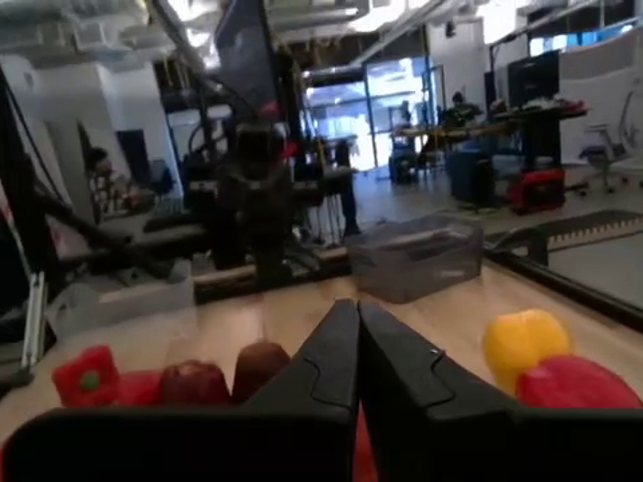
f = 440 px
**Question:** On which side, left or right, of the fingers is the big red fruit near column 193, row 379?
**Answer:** Left.

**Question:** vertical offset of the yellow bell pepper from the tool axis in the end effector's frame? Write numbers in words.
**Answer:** Down fifteen centimetres.

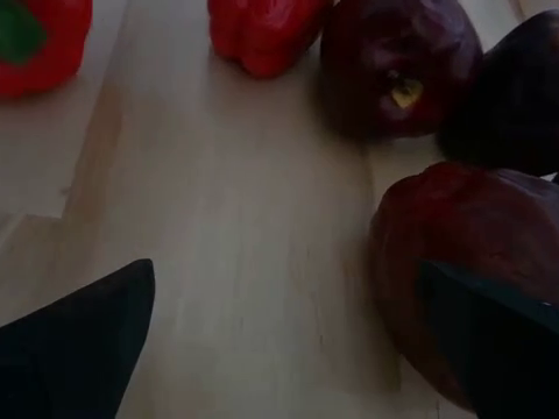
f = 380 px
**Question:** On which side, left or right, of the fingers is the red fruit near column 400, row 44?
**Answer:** Right.

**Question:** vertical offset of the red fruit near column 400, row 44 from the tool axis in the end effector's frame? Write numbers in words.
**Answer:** Up seven centimetres.

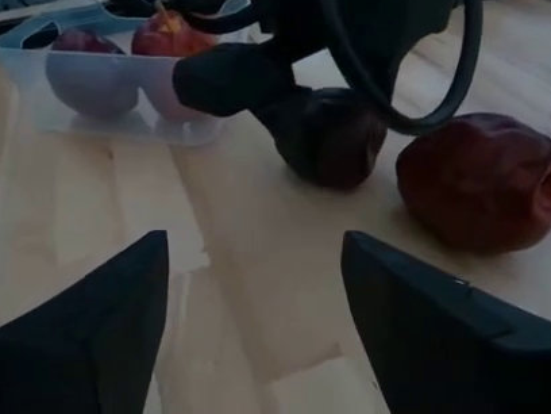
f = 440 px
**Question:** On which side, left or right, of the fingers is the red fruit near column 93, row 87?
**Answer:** Left.

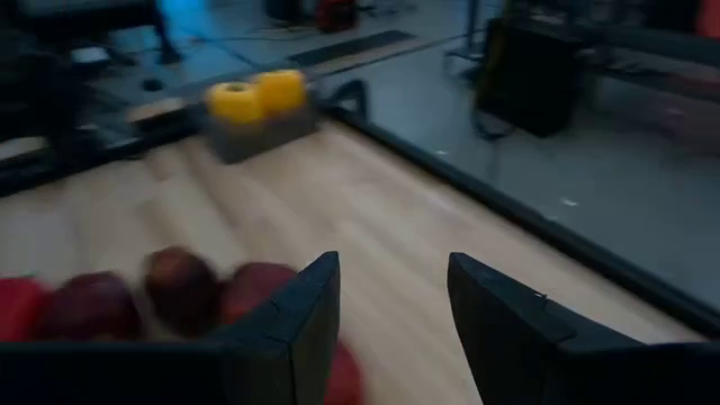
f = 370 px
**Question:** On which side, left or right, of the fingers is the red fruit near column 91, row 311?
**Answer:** Left.

